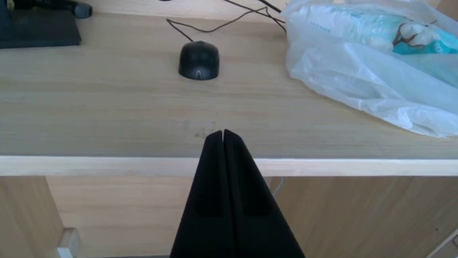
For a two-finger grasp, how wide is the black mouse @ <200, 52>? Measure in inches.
2.0 inches.
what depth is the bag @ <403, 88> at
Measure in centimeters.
26.4 centimeters.
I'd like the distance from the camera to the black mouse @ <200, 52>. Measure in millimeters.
332 millimeters.
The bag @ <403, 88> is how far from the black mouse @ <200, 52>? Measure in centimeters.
23.0 centimeters.
